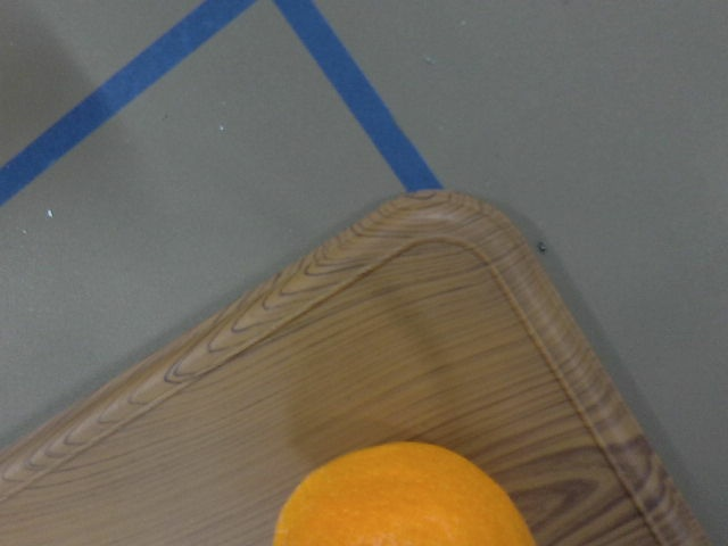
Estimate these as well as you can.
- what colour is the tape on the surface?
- blue
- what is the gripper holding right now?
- nothing that can be seen
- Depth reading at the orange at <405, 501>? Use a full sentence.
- The distance from the camera to the orange at <405, 501> is 5 inches.
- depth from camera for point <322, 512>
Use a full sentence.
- The distance between the lens and point <322, 512> is 5 inches.
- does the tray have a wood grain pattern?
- yes, it does
